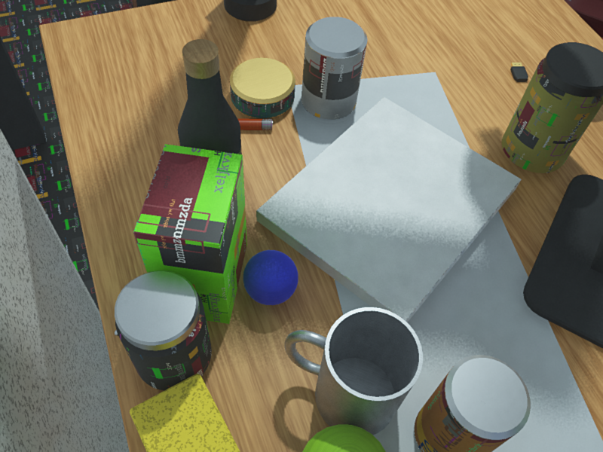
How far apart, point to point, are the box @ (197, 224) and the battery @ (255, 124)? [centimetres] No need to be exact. I get 29 cm.
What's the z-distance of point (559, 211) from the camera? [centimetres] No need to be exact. Roughly 69 cm.
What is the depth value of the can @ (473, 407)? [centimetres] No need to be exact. Roughly 44 cm.
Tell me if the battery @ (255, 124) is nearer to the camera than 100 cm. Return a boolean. true
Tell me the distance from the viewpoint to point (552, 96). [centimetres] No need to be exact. Point (552, 96) sits about 64 cm away.
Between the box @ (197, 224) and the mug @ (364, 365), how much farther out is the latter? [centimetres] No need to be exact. The mug @ (364, 365) is farther by 10 cm.
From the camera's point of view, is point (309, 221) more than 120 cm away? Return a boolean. false
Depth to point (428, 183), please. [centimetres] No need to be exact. Roughly 69 cm.
